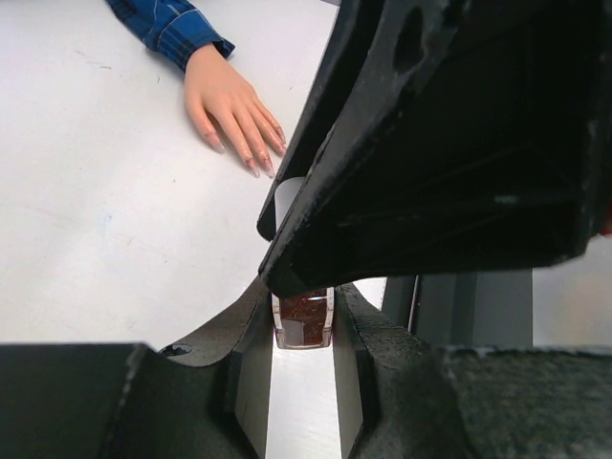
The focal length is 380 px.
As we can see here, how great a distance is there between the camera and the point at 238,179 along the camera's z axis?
435 mm

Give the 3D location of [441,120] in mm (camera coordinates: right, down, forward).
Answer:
(25, -22, 71)

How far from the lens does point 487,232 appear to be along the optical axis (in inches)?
3.73

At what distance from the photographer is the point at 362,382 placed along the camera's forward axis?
0.066 meters

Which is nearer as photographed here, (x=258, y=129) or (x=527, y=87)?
(x=527, y=87)

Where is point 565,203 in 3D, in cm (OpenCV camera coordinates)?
(5.4, -0.7, 7.8)

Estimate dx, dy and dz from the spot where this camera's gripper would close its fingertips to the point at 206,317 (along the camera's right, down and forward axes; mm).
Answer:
(-96, 62, 209)

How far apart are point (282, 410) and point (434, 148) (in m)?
0.312

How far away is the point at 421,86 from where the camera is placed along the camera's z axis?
0.202 feet

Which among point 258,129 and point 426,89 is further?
point 258,129

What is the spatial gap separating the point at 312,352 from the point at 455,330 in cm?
15.3

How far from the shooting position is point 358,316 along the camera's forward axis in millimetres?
98

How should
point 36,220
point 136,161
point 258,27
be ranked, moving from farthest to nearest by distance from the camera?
point 258,27 → point 136,161 → point 36,220

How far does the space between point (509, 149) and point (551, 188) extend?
0.039ft

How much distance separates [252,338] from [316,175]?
4.0cm

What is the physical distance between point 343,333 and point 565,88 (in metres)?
0.070

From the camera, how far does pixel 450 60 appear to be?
0.058 metres

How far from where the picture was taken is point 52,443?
0.029 metres

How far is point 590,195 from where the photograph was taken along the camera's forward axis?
0.072 m

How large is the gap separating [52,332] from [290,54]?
461 mm

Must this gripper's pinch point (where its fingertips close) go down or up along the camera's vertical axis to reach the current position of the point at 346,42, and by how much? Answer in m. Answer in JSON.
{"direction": "up", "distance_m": 0.061}

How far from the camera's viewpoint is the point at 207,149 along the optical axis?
1.466 feet

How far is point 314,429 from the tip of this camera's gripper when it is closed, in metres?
0.238

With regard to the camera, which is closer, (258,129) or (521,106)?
(521,106)

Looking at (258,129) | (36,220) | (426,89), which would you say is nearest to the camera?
(426,89)

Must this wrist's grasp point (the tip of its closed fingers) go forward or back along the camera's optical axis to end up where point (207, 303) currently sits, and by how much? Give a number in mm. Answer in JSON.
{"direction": "forward", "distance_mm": 215}

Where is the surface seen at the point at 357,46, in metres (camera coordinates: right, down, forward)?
(0.011, -0.043, 0.085)
